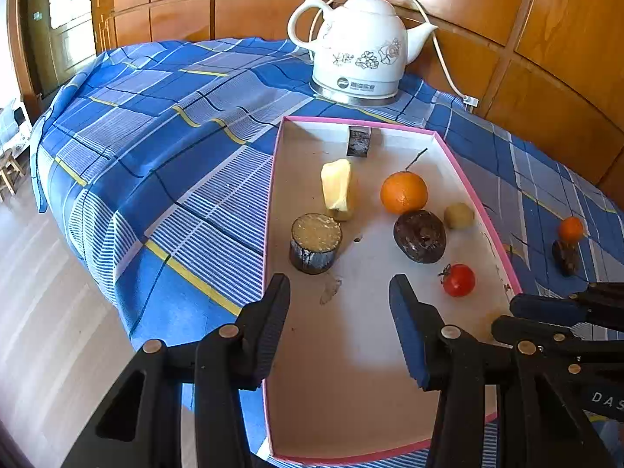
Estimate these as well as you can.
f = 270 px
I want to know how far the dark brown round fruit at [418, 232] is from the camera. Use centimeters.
~19.7cm
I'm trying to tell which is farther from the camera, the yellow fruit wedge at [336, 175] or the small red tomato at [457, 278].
the yellow fruit wedge
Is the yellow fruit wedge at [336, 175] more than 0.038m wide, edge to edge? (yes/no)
no
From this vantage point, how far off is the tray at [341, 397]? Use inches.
~5.2in
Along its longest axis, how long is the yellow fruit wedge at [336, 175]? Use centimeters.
~5.0cm
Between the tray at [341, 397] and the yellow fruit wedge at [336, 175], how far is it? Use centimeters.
~16.3cm
